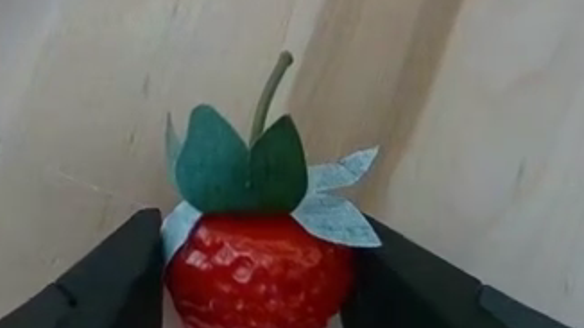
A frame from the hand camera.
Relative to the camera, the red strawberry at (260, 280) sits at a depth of 8 centimeters.
